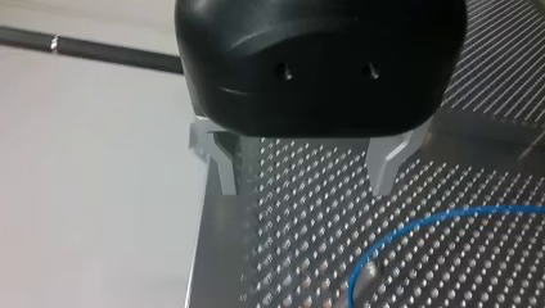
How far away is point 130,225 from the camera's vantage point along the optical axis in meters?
0.436

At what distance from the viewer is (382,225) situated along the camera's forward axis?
0.466m

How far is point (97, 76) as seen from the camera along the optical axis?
58.1 centimetres

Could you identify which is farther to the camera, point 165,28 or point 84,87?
point 165,28

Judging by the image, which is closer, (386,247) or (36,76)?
(386,247)

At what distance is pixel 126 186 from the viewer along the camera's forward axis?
47.0 centimetres

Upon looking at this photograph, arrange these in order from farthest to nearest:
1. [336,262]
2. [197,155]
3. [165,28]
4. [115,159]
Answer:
[165,28], [197,155], [115,159], [336,262]

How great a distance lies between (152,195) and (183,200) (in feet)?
0.122

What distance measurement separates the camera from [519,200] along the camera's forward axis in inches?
21.15

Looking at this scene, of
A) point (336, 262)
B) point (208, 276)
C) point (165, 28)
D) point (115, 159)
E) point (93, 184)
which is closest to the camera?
point (208, 276)

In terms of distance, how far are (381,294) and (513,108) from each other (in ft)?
1.575

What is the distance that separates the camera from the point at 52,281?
1.211 ft

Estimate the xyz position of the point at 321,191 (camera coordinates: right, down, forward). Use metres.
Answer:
(0.055, 0.031, 0.475)

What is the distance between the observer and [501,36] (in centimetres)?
86.8

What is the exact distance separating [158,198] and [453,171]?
399 mm

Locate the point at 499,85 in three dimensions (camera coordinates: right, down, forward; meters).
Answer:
(0.413, -0.150, 0.727)

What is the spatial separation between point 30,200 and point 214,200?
0.197 m

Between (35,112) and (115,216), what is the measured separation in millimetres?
195

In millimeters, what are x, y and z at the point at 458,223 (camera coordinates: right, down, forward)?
(225, 72, 487)

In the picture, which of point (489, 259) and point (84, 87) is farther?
point (84, 87)

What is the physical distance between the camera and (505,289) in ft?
1.449

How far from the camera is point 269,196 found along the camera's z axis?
1.504ft

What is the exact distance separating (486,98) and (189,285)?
600mm
